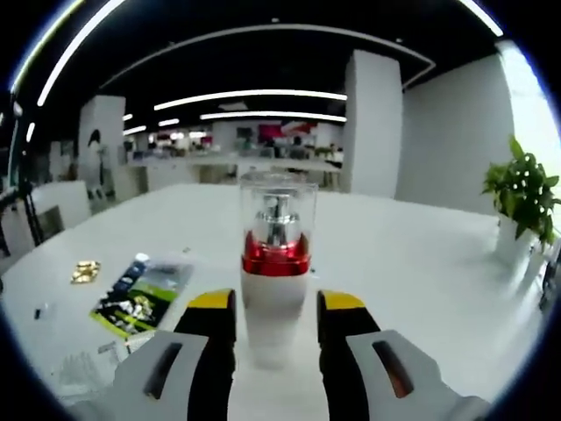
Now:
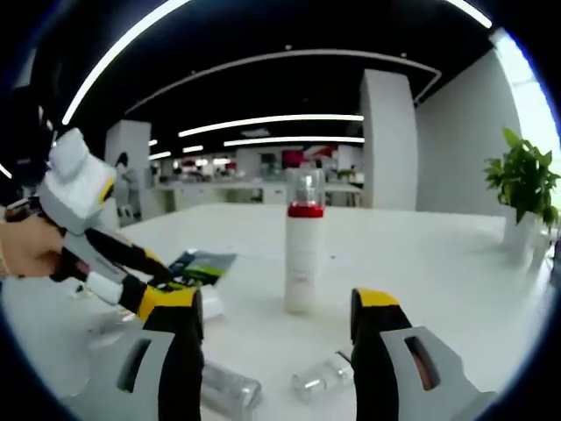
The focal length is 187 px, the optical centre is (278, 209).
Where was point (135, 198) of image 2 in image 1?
[108, 177]
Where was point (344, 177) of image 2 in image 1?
[321, 155]
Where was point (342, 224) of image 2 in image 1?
[321, 216]
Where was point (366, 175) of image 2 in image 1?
[346, 156]
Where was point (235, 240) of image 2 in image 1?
[195, 240]
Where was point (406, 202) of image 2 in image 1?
[386, 187]
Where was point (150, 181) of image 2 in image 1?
[123, 158]
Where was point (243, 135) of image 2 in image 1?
[220, 108]
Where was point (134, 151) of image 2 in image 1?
[108, 127]
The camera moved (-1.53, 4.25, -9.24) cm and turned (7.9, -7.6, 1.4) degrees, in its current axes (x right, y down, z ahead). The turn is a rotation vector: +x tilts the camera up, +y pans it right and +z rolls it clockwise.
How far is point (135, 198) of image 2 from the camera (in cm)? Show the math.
Same point in image 1: (108, 177)
Lens distortion: too large to triangulate
Depth ≈ 319.5 cm
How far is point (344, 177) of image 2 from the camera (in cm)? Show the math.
Same point in image 1: (321, 155)
Lens distortion: small
Without the rotation = (321, 155) rotated by (-7.9, 7.6, -1.4) degrees = (345, 179)
Shift in y = 179 − 177 = 2 px, too small to triangulate
Depth ≈ 382.2 cm
